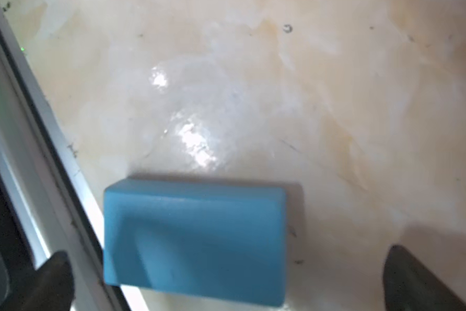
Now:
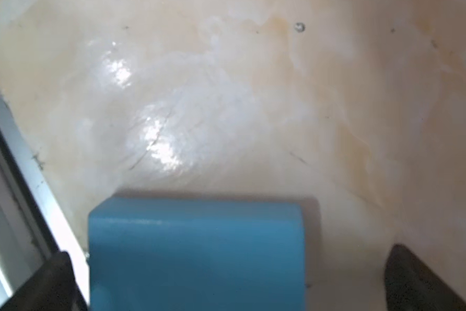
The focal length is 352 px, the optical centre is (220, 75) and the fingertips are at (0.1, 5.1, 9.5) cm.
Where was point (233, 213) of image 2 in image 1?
[227, 193]
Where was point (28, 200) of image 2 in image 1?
[67, 185]
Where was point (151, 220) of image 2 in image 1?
[158, 197]
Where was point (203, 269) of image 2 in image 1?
[199, 241]
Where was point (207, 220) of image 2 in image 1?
[203, 198]
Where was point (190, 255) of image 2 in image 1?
[189, 228]
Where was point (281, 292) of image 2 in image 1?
[264, 264]
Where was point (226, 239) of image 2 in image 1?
[219, 214]
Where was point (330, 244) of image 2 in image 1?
[318, 225]
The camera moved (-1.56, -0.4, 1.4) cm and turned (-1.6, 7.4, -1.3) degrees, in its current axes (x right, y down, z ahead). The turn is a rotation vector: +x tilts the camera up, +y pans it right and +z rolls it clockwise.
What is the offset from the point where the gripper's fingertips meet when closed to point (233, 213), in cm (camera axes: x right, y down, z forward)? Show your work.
Match in image 1: (227, 193)
Lens distortion: small
Corrected for the turn = (227, 193) rotated by (1.6, -7.4, 1.3) degrees = (179, 182)
Disparity in x = 179 - 233 = -54 px
Pixels from centre = 179 - 220 = -41 px
Depth = (focal length · move right - pixels from centre · move ahead) / disparity = (352 · (-1.56) - (-41) · 1.4) / (-54) = (-549.12 - (-57.4)) / (-54) = -491.72 / (-54) = 9.1 cm
Right of the camera ≈ 0.3 cm
Down from the camera ≈ 3.3 cm
Offset = (right, down, depth) - fingertips = (0.3, 3.3, 9.1) - (0.1, 5.1, 9.5) = (0.2, -1.8, -0.4) cm
Is that point where the fingertips would close? maybe
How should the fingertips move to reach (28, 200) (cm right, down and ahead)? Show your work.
Match in image 1: (67, 185)
Lens distortion: small
Corrected for the turn = (67, 185) rotated by (1.6, -7.4, 1.3) degrees = (8, 177)
Disparity in y = 177 - 200 = -23 px
Pixels from centre = 177 - 75 = 102 px
Depth = (focal length · move down - pixels from centre · move ahead) / disparity = (352 · (-0.4) - 102 · 1.4) / (-23) = (-140.8 - 142.8) / (-23) = -283.6 / (-23) = 12.3 cm
Right of the camera ≈ -6.8 cm
Down from the camera ≈ 4.1 cm
Offset = (right, down, depth) - fingertips = (-6.8, 4.1, 12.3) - (0.1, 5.1, 9.5) = (-6.9, -1.0, 2.8) cm
Is that point where the fingertips would close? no
